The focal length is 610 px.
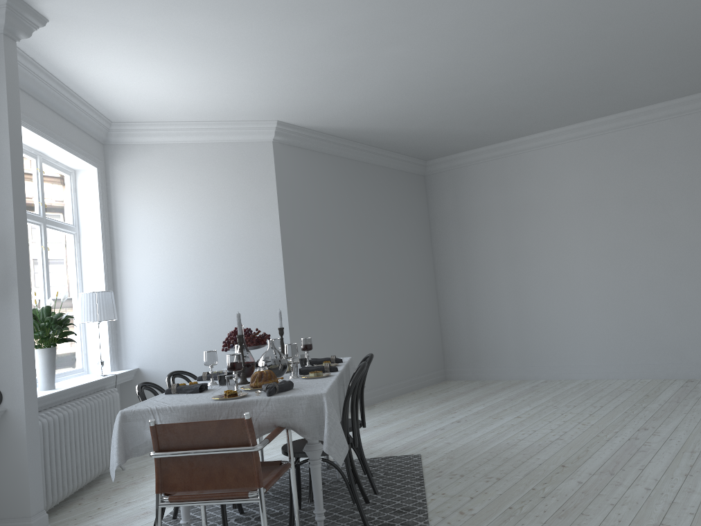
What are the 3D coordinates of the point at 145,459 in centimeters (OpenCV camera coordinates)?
(-193, 185, 578)

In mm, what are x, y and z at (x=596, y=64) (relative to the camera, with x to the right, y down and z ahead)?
(2385, -1919, 5954)

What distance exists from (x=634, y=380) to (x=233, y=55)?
20.0 ft

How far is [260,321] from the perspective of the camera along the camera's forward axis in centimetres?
662

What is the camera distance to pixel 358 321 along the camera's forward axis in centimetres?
773

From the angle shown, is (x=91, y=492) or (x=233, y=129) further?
(x=233, y=129)

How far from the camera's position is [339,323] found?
7.40 metres

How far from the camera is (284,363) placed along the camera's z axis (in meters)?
3.89

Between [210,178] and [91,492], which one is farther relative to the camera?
[210,178]

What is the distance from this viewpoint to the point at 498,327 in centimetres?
884

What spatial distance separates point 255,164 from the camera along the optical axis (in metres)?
6.76

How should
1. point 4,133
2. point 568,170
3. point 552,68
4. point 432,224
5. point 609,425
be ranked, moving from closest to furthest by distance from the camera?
point 4,133, point 609,425, point 552,68, point 568,170, point 432,224

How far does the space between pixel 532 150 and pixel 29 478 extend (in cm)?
718

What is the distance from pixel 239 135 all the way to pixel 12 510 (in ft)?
13.9

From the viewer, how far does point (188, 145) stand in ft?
21.6

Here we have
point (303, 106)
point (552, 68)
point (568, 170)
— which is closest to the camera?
point (552, 68)

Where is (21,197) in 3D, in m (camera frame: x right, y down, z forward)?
(-2.07, -0.42, 3.88)

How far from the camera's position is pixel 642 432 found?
5.03 metres

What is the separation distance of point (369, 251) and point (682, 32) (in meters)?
4.23

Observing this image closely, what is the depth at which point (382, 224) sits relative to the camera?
27.6 feet

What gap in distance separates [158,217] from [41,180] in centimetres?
126

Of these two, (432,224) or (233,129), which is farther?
(432,224)

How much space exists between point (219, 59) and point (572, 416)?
4.55 meters
